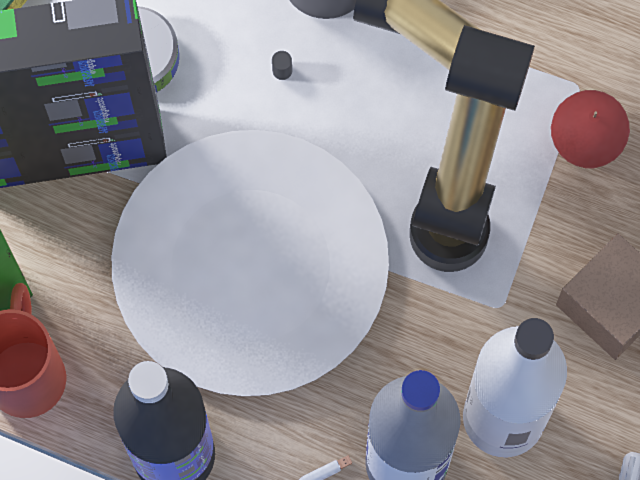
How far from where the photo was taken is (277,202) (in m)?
2.011

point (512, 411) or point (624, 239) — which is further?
point (624, 239)

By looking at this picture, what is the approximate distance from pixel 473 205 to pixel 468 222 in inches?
0.62

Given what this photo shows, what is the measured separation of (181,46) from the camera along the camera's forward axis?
206.2cm

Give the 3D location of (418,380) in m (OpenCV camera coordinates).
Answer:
(0.077, 0.110, 1.656)

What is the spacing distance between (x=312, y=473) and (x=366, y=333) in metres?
0.139

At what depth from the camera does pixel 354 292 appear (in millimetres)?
1976

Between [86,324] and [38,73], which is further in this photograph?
[86,324]

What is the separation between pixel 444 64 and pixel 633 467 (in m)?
0.415

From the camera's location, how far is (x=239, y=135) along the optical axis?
201.5 centimetres

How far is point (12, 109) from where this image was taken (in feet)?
6.010

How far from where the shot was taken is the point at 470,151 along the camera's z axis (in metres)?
1.828

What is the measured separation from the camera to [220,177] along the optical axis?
6.605 feet

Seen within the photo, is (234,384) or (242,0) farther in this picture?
(242,0)

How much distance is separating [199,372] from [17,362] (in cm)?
17.1

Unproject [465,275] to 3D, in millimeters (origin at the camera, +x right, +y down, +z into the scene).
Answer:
(137, 33, 1994)

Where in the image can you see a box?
(607,297)

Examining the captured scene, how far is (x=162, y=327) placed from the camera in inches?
77.43
